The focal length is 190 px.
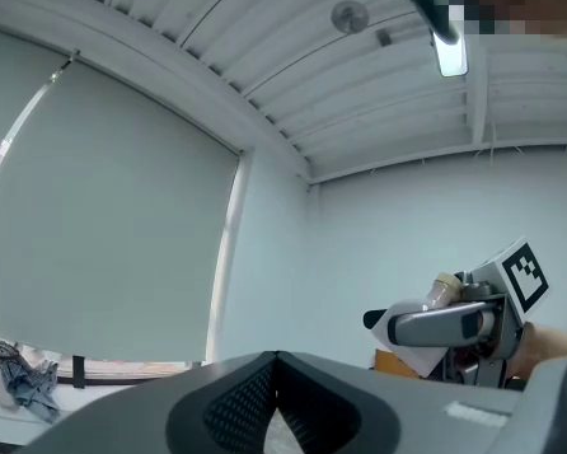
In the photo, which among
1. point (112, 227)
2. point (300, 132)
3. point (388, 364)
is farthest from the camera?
point (300, 132)

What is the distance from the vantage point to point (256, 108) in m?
1.831

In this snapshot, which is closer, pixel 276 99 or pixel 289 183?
pixel 276 99

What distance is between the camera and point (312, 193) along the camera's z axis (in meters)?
2.616

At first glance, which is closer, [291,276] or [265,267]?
[265,267]

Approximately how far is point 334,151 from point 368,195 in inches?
25.93

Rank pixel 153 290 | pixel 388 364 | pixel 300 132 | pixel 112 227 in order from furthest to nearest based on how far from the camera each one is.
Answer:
1. pixel 300 132
2. pixel 388 364
3. pixel 153 290
4. pixel 112 227

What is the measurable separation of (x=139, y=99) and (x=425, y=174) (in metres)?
2.746

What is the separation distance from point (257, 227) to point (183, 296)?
86.6 centimetres

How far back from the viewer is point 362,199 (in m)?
2.175

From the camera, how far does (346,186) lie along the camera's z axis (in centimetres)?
237.8

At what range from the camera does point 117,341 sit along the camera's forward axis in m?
0.825

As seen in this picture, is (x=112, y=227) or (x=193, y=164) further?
(x=193, y=164)

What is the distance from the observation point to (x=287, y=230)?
6.901 feet

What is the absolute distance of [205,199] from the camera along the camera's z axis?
1564 mm

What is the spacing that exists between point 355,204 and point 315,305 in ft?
4.142

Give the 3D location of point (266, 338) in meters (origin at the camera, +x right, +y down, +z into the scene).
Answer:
(-0.155, 1.027, 1.569)

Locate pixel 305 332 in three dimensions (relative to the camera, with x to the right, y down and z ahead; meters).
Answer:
(0.257, 1.165, 1.916)

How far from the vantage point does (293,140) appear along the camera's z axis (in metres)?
2.197

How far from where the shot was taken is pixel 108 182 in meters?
0.990

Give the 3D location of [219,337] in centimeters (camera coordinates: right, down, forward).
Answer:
(-48.9, 83.2, 125.3)

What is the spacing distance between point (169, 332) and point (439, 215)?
254.4 centimetres

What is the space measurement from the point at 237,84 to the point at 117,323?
2.142m
